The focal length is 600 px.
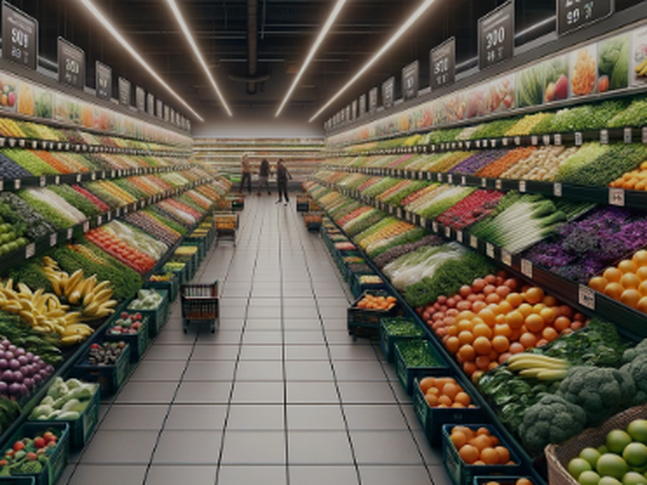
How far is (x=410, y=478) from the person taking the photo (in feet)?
11.0

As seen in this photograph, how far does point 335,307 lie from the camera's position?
706 cm

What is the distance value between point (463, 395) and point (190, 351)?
8.27 feet

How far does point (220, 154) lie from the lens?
29.2 m

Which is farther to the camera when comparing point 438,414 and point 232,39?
point 232,39

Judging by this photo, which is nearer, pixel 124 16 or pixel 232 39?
pixel 124 16

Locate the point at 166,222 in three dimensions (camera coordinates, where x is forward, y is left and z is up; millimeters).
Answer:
(9845, 2660, 339)

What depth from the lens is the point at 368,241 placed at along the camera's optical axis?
853cm

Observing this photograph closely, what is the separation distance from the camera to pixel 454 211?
6.18 m

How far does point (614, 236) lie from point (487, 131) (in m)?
3.99

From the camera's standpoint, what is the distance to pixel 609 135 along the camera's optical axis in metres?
4.67

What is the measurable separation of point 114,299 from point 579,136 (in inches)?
167

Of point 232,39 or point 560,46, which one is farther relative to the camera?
point 232,39

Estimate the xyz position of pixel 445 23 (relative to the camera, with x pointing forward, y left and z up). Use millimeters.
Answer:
(12948, -2481, 4564)

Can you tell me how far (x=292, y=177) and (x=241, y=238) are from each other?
16.9 m

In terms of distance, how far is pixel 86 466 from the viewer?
10.6ft

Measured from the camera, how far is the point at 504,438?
327 cm

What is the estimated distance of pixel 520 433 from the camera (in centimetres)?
293

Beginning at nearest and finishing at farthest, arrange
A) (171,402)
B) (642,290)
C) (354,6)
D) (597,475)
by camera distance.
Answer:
(597,475) → (642,290) → (171,402) → (354,6)

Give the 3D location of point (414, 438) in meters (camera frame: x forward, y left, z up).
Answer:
(3.80, -0.54, -1.21)

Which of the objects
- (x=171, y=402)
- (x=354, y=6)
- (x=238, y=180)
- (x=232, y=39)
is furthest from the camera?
(x=238, y=180)

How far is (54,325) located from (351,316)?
2.72 m

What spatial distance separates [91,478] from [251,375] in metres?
1.80
